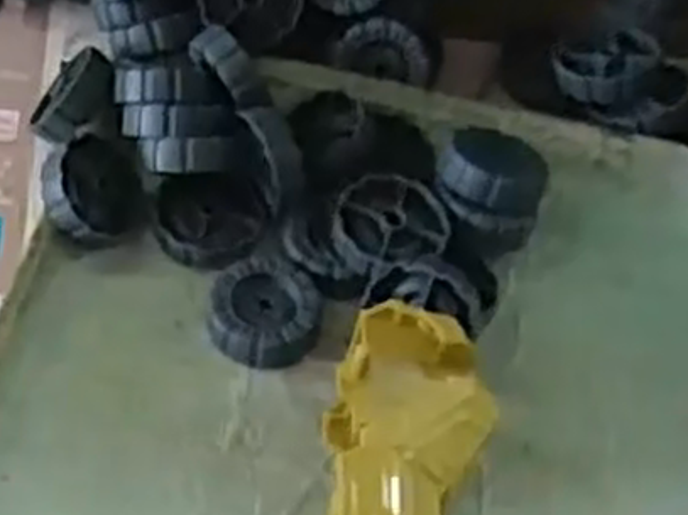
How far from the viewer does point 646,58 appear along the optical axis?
512 millimetres

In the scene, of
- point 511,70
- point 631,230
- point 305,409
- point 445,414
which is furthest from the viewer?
point 511,70

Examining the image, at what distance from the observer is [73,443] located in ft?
1.361

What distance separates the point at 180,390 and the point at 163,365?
0.011 meters

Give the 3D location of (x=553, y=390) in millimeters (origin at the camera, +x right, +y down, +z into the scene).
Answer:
(70, 45, 449)

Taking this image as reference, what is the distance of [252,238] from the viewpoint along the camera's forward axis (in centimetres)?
46.4

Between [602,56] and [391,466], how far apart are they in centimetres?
22.6

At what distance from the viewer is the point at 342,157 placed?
1.564 ft

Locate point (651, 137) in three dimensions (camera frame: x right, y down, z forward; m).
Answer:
(0.115, -0.045, 0.503)

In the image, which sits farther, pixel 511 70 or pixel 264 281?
pixel 511 70

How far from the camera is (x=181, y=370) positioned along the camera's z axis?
43.9 cm

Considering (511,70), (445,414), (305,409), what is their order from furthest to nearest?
(511,70) → (305,409) → (445,414)

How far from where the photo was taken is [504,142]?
48.5cm

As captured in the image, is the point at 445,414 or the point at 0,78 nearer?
the point at 445,414

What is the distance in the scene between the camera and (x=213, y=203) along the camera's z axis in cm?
46.9

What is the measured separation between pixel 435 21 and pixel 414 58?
0.117 feet

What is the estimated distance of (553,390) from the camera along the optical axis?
44.9cm

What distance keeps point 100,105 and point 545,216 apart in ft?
0.555

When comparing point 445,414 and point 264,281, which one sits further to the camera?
point 264,281

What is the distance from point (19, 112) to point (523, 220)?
0.652 feet

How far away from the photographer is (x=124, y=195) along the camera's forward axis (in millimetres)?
465

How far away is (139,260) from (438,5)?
17.2 cm

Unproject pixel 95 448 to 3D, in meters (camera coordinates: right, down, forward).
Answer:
(-0.080, 0.061, 0.416)
